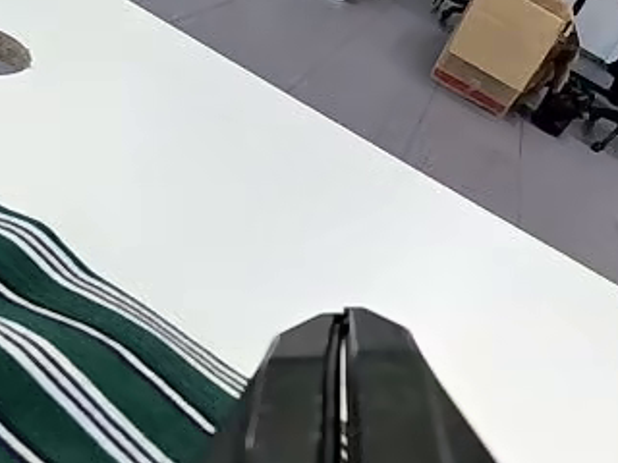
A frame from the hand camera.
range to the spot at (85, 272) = 9.0 inches
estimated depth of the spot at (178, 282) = 9.7 inches
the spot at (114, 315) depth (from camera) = 8.4 inches
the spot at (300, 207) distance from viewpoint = 12.5 inches
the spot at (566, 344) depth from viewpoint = 12.7 inches
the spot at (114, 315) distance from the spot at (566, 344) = 9.6 inches
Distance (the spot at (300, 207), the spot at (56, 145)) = 4.6 inches
